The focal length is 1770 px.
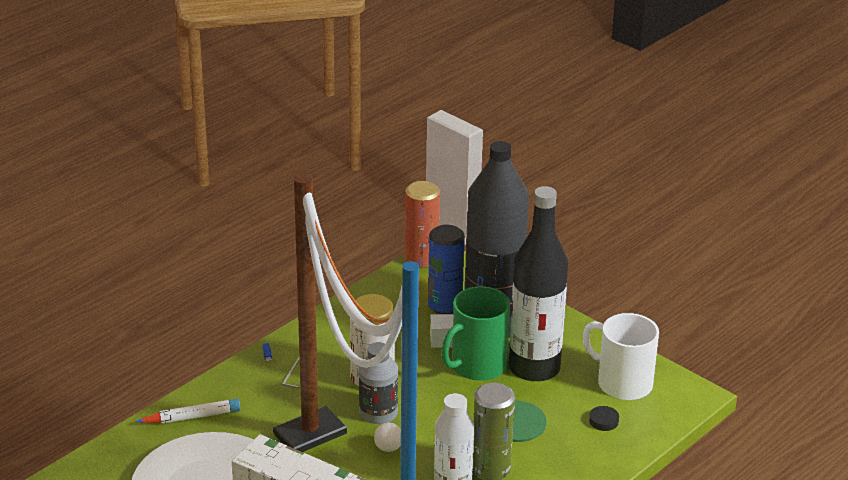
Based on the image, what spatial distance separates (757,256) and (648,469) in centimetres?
180.4

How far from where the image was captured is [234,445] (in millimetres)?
2416

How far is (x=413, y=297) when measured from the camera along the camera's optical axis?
2.062m

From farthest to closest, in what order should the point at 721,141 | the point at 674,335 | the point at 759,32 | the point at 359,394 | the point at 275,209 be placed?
the point at 759,32, the point at 721,141, the point at 275,209, the point at 674,335, the point at 359,394

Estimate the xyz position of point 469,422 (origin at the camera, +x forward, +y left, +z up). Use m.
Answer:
(2.322, -0.060, -0.239)

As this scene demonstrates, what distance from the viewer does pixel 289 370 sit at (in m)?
2.571

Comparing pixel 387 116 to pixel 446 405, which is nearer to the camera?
pixel 446 405

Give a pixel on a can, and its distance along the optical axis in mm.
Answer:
(493, 431), 2326 mm

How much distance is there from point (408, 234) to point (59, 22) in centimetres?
257.8

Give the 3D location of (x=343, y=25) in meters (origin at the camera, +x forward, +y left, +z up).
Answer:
(5.060, 0.230, 0.613)

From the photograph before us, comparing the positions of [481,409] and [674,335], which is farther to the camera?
[674,335]

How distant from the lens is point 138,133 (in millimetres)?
4550

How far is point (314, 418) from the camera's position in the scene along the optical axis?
7.958ft

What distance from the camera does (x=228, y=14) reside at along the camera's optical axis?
13.478 feet

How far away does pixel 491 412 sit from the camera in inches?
90.87

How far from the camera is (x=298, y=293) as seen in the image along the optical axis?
7.578 feet

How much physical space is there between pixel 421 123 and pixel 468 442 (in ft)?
7.732

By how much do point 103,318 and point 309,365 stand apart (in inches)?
63.95
